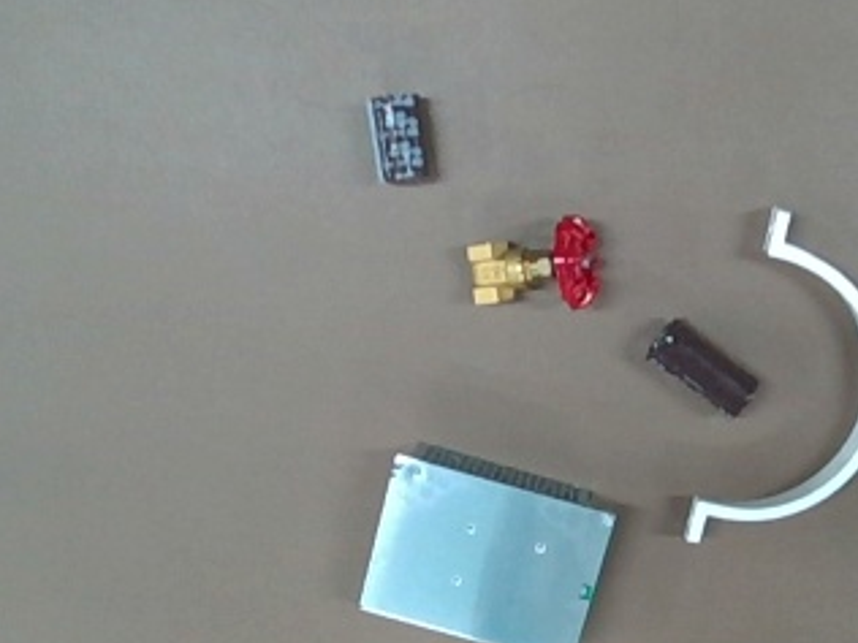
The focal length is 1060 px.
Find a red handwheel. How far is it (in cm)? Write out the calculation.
Position in the image: (574, 234)
Edge pixels: (575, 215), (575, 307)
Size in pixels = 307 − 215 = 92 px
True size ≈ 5.0 cm
Depth = focal length × true size ÷ size in pixels = 1060 × 5.0 ÷ 92 = 57.6 cm
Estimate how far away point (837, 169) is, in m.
0.597
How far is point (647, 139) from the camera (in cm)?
59.8
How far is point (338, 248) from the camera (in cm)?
61.7
